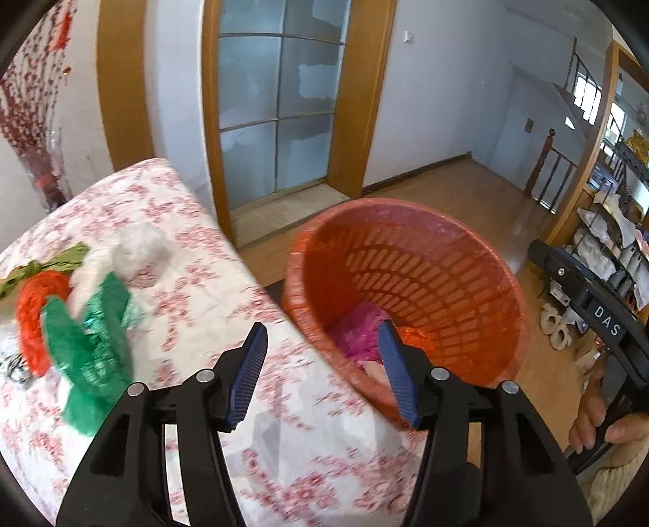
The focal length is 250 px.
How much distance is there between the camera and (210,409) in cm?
6.2

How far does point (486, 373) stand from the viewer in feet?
0.649

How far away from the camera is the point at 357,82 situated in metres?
1.212

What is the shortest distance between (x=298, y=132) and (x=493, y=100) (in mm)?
3478

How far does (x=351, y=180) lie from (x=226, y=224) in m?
0.961

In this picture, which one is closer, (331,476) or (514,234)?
(331,476)

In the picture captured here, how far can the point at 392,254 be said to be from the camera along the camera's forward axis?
0.388m

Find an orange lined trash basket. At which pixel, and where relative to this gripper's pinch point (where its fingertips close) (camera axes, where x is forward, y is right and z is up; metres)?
(405, 259), offset (0.258, 0.132, 0.041)

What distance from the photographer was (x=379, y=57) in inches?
40.16

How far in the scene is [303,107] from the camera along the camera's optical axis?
1.298 metres

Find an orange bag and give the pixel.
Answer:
[34, 307]

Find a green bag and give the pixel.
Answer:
(91, 340)

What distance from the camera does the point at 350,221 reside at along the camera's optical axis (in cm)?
32.2

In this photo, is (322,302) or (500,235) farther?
(500,235)

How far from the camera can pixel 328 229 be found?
0.294 metres

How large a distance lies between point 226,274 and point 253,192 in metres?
1.390

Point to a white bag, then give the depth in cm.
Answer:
[137, 251], 18.1 cm

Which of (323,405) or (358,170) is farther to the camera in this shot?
(358,170)

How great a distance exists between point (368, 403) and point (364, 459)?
0.040 m

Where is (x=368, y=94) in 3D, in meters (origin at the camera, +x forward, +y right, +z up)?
(1.210, 0.263, 0.994)

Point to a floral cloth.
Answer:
(194,307)

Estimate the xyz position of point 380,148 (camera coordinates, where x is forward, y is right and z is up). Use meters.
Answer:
(1.591, 0.393, 0.808)
